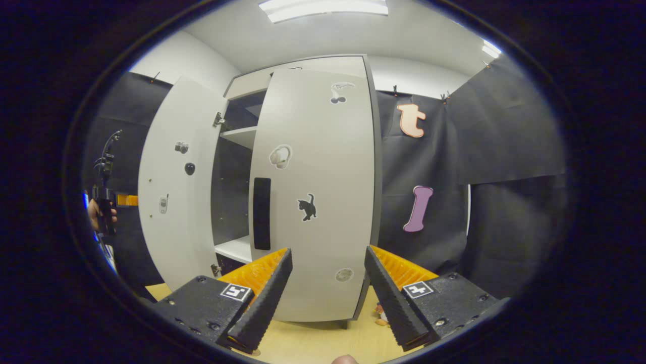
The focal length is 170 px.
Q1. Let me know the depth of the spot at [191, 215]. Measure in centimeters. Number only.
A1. 35.3

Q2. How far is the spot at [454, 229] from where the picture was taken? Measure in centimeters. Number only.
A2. 73.5

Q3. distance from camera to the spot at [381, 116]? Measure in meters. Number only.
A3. 0.900

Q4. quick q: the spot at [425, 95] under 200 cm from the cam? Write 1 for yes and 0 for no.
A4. 1

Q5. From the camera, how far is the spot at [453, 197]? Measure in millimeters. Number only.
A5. 747

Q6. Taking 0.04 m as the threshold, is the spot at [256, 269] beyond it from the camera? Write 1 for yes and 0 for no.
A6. 1

